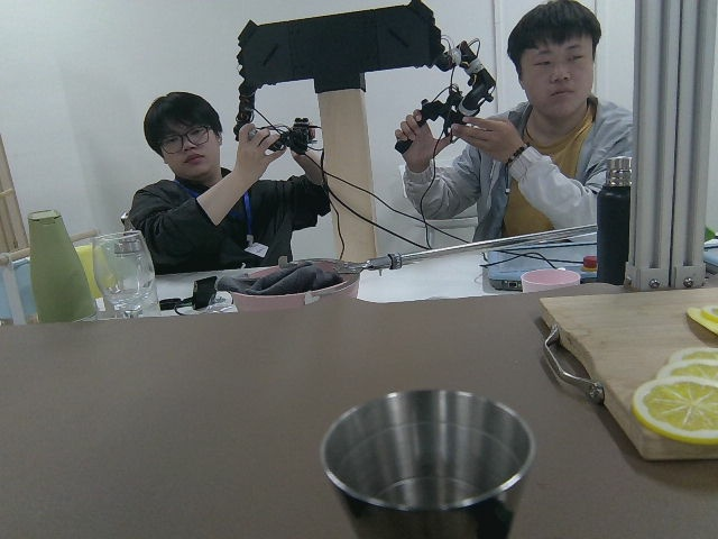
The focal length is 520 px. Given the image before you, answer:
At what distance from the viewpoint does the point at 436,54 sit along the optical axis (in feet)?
3.609

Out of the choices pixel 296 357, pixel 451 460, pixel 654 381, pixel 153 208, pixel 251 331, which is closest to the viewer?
pixel 451 460

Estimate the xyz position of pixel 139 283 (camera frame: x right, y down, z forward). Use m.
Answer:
(-0.306, 0.015, 0.726)

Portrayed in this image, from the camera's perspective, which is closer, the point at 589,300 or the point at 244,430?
the point at 244,430

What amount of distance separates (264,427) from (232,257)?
1.103 metres

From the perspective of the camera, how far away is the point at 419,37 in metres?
1.074

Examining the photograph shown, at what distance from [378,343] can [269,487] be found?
0.686ft

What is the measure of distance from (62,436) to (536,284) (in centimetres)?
55.4

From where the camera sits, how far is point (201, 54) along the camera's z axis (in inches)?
93.25

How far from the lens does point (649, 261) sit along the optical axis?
0.526 meters

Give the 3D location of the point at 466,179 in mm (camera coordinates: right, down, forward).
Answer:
(302, -265, 1481)

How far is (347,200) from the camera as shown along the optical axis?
3.830 feet

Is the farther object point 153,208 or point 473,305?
point 153,208

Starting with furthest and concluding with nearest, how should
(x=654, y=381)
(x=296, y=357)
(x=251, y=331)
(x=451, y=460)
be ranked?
(x=251, y=331)
(x=296, y=357)
(x=654, y=381)
(x=451, y=460)

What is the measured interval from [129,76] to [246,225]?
1420 mm

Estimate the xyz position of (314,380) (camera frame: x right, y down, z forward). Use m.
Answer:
(-0.036, 0.087, 0.420)

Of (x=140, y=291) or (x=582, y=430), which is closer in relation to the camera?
(x=582, y=430)

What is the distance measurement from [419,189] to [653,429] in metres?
1.190

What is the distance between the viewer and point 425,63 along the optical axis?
3.583 feet

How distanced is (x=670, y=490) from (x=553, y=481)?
55mm

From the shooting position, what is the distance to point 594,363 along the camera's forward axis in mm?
361

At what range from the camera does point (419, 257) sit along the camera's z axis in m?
0.815

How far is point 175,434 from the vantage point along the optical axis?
0.360 meters
